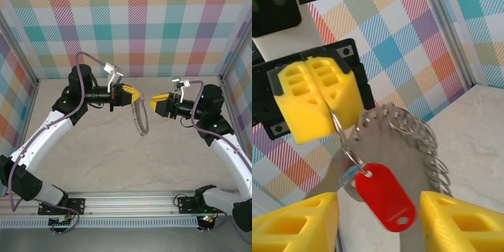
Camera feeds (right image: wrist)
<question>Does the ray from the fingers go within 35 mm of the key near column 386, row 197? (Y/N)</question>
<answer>Y</answer>
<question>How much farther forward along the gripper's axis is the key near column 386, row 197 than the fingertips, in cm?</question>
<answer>2.3</answer>
